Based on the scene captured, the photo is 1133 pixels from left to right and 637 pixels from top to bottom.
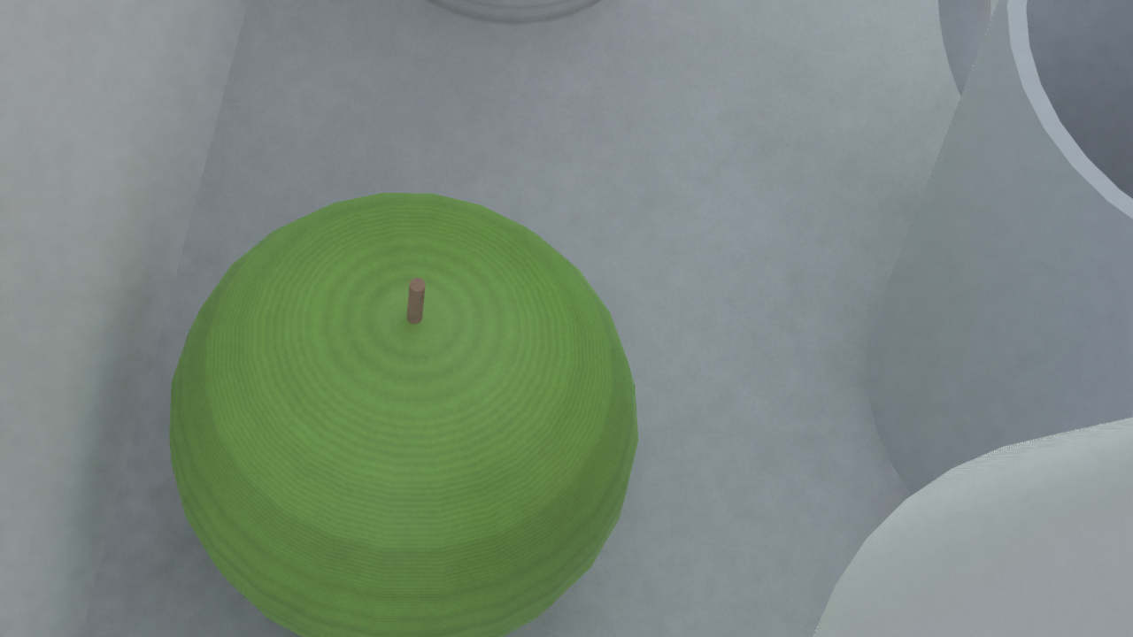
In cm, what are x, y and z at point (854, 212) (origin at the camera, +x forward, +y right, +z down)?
(52.6, 5.7, -2.1)

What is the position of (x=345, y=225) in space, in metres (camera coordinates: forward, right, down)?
(0.434, -0.036, -0.015)

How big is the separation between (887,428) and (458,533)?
112mm

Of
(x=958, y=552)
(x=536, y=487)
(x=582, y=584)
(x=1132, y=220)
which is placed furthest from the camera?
(x=582, y=584)

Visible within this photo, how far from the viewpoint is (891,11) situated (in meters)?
0.55

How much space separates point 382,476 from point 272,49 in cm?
14.7

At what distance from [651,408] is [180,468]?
0.335 feet

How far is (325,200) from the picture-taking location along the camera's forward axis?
0.52 m

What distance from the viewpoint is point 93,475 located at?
44.8 cm

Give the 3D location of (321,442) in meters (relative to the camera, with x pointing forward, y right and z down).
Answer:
(0.414, -0.038, 0.019)

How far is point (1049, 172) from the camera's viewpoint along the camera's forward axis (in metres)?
0.40

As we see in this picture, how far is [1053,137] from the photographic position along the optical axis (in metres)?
0.40

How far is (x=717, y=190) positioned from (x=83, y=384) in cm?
15.3

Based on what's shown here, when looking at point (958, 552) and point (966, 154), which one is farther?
point (966, 154)

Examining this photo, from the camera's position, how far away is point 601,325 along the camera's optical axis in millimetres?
439

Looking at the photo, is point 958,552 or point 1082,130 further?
point 1082,130

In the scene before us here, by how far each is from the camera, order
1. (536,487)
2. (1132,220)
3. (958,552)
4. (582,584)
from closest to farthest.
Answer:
(958,552), (1132,220), (536,487), (582,584)

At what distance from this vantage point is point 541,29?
1.776ft

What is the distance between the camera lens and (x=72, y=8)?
35.9 cm

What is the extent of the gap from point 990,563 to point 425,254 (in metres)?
0.19

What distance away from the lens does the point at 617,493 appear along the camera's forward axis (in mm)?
439

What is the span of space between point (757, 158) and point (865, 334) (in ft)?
0.14
